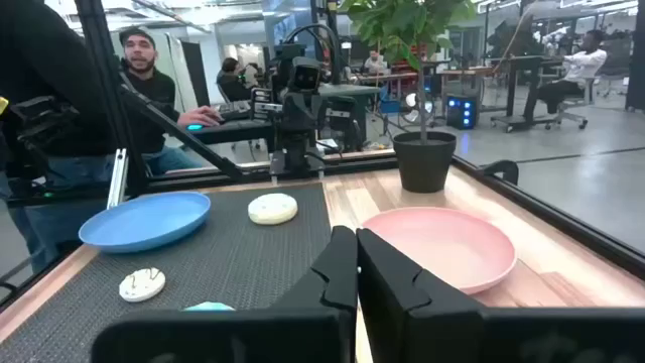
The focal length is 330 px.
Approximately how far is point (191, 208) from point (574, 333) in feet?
2.076

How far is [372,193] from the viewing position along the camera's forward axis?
0.643 m

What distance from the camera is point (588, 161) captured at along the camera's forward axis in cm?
301.3

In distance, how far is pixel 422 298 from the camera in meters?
0.061

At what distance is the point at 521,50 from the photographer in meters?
3.622

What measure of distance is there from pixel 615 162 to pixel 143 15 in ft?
16.297

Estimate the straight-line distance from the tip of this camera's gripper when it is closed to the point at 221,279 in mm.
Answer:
348

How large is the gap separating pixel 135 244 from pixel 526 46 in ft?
14.241

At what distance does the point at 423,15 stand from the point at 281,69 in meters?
0.260

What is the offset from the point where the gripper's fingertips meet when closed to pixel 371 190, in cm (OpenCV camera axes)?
(8.5, -0.8, 54.6)

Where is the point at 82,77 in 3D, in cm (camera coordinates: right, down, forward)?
(-52.1, -23.3, 69.9)

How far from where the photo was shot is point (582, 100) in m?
3.624

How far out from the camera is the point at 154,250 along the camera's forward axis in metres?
0.494

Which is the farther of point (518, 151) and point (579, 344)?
point (518, 151)

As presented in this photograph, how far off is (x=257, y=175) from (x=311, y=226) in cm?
27.1

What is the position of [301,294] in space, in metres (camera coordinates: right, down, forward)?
(-0.004, 0.021, 0.063)

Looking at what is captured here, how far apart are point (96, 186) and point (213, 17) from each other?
3.572m

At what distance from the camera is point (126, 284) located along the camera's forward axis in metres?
0.386

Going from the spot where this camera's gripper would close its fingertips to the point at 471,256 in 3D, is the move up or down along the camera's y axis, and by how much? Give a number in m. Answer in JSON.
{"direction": "down", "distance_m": 0.071}

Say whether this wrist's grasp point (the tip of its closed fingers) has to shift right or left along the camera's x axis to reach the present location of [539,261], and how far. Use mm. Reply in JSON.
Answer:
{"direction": "right", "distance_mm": 252}

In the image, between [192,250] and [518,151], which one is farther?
[518,151]

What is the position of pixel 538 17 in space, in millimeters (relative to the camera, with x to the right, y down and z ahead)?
(2329, -1809, 3499)

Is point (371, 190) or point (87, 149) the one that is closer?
point (371, 190)

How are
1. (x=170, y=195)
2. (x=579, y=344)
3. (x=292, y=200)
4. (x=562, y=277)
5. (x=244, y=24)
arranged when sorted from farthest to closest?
(x=244, y=24) > (x=170, y=195) > (x=292, y=200) > (x=562, y=277) > (x=579, y=344)

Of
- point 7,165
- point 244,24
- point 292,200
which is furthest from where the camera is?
point 244,24

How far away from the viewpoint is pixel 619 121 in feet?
12.630

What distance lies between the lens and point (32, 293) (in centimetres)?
41.2
